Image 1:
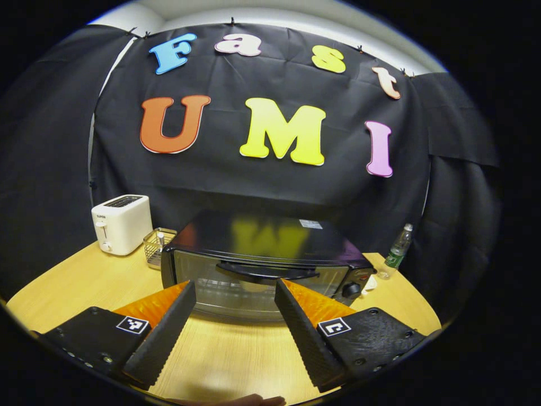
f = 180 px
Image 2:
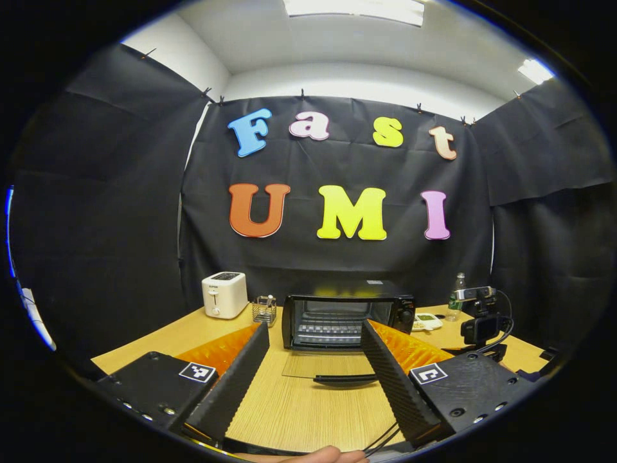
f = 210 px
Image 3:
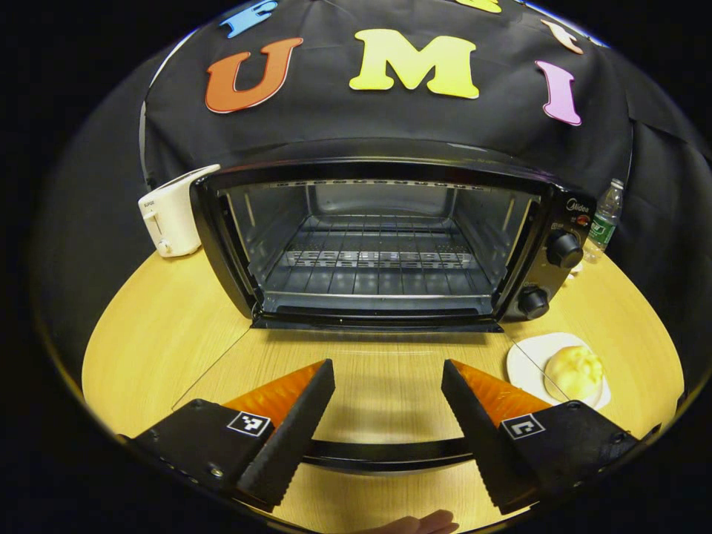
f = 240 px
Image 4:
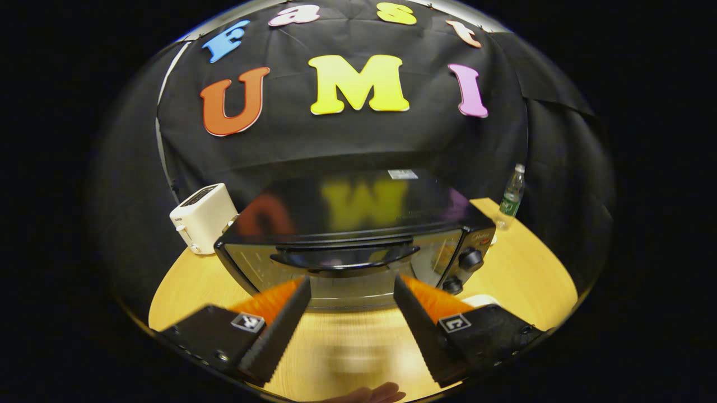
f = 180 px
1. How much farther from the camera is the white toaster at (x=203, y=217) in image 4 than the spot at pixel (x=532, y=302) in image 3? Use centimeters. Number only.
14.8
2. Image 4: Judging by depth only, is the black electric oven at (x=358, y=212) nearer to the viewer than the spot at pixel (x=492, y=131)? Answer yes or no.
Yes.
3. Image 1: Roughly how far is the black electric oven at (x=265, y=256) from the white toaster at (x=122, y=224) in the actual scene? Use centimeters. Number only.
37.9
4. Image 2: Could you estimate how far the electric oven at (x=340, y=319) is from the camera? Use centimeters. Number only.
56.6
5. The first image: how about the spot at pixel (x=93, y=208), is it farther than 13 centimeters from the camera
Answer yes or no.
Yes.
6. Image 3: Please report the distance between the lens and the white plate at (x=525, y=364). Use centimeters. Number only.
16.6
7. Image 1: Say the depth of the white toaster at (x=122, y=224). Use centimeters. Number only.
33.5
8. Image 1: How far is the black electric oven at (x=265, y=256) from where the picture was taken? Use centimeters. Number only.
22.5
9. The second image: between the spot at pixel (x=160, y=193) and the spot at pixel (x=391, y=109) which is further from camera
spot at pixel (x=391, y=109)
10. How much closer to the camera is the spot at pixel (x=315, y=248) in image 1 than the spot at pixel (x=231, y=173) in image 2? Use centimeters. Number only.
70.2
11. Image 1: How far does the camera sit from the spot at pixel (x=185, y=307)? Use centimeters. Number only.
10.1
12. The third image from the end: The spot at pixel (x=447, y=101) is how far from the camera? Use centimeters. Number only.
100.3
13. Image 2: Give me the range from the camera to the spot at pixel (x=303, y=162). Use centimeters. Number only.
96.4
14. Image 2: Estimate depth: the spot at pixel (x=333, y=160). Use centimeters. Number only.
96.0
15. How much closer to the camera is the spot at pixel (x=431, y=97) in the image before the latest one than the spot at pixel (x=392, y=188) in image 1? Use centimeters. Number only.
29.4
